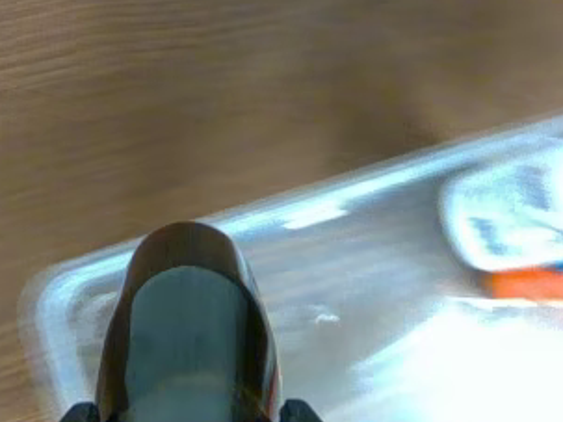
The camera sees the spot at pixel <106, 220> at a depth of 34.1 cm.
The camera sees the spot at pixel <340, 302> at a depth of 38.2 cm.
The camera sees the spot at pixel <396, 259> at a depth of 40.1 cm.
